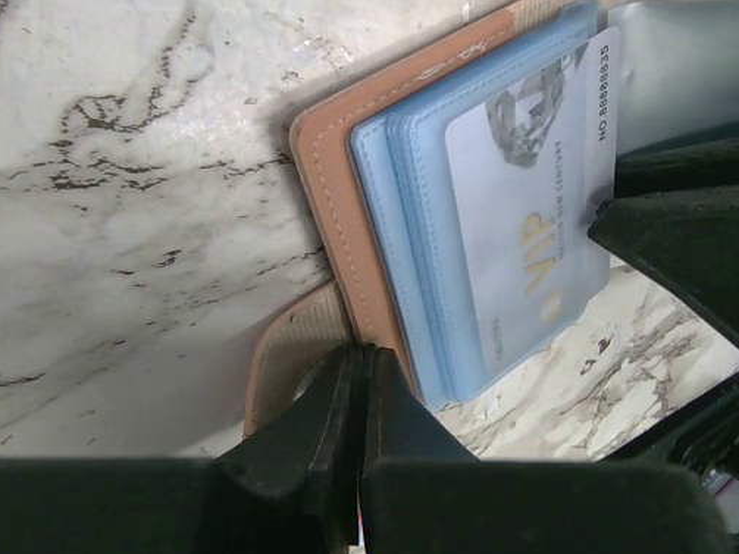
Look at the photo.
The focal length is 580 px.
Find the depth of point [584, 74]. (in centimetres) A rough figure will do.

13 centimetres

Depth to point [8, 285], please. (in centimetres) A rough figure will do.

10 centimetres

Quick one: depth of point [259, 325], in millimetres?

131 millimetres

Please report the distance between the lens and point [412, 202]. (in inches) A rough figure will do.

5 inches

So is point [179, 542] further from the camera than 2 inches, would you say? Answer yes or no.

no

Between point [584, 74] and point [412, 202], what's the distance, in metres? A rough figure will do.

0.05 metres

